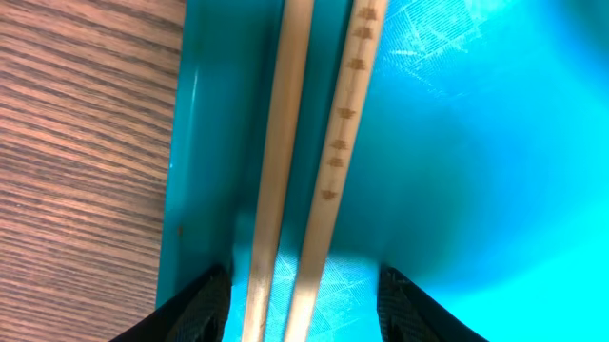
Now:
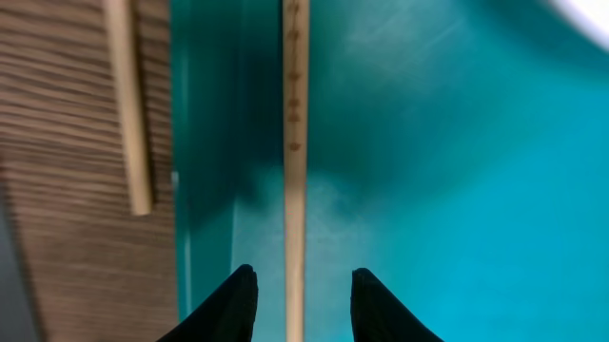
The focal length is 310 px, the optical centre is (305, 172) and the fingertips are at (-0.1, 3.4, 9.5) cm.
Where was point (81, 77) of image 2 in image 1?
[65, 77]
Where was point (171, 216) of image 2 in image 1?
[157, 246]
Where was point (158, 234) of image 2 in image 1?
[138, 264]
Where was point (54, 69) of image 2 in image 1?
[38, 66]
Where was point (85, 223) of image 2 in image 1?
[57, 245]
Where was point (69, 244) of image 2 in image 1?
[37, 263]
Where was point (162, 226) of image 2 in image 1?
[144, 256]
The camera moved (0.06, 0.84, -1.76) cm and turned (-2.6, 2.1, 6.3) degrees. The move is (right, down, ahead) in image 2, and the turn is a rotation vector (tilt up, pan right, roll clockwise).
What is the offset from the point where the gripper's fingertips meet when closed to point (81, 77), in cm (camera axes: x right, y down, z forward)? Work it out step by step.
In image 1: (65, 77)
Lens distortion: small
Without the rotation = (65, 77) rotated by (2.6, -2.1, -6.3) degrees = (33, 87)
Parallax in x = 33 - 81 = -48 px
Pixels from centre = 33 - 305 = -272 px
Depth = (focal length × move right - pixels from centre × move ahead) / parallax = (310 × 0.06 - (-272) × (-1.76)) / (-48) = (18.6 - 478.72) / (-48) = -460.12 / (-48) = 9.6 cm
Right of the camera = (x - centre x) × depth / focal length = (81 - 305) × 9.6 / 310 = -6.9 cm
Down from the camera = (y - centre y) × depth / focal length = (77 - 172) × 9.6 / 310 = -2.9 cm
Offset = (right, down, depth) - fingertips = (-6.9, -2.9, 9.6) - (-0.1, 3.4, 9.5) = (-6.8, -6.3, 0.1) cm
If I closed now, would that point be between the fingertips? no
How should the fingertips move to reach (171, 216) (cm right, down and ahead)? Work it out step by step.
In image 1: (157, 246)
Lens distortion: small
Without the rotation = (157, 246) rotated by (2.6, -2.1, -6.3) degrees = (153, 249)
Parallax in y = 249 - 216 = 33 px
Pixels from centre = 249 - 172 = 77 px
Depth = (focal length × move down - pixels from centre × move ahead) / parallax = (310 × 0.84 - 77 × (-1.76)) / 33 = (260.4 - (-135.52)) / 33 = 395.92 / 33 = 12.0 cm
Right of the camera = (x - centre x) × depth / focal length = (171 - 305) × 12.0 / 310 = -5.2 cm
Down from the camera = (y - centre y) × depth / focal length = (216 - 172) × 12.0 / 310 = 1.7 cm
Offset = (right, down, depth) - fingertips = (-5.2, 1.7, 12.0) - (-0.1, 3.4, 9.5) = (-5.1, -1.7, 2.5) cm
If I closed now, would that point be between the fingertips? no
